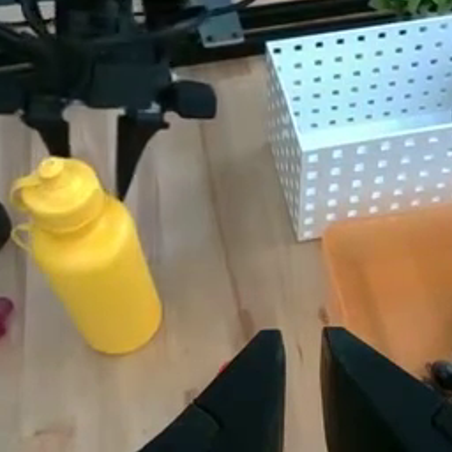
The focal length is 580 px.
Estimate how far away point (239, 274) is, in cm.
52.6
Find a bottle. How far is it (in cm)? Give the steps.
Location: (82, 246)
Edges: (50, 283), (134, 224)
Size in the image = √((134 - 50)² + (283 - 224)²) = 103 px
Actual size ≈ 6.8 cm
Depth = focal length × actual size / size in the image = 580 × 6.8 / 103 = 38.3 cm
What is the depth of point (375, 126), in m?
0.618
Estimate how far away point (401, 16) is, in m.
0.634
